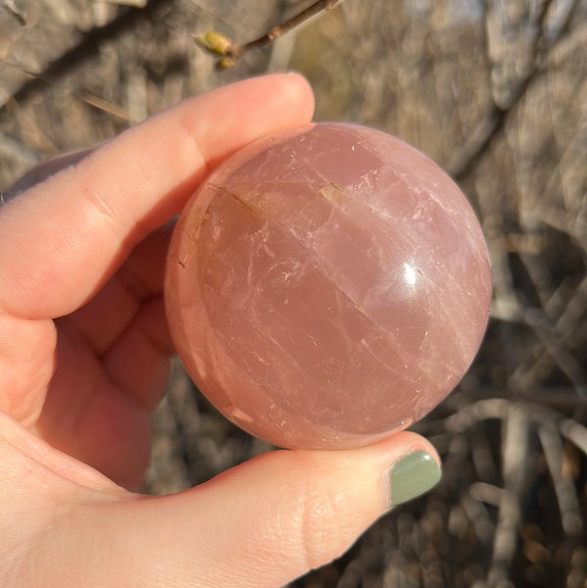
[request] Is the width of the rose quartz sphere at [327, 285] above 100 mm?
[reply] No
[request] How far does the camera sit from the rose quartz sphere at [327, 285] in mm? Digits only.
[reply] 158
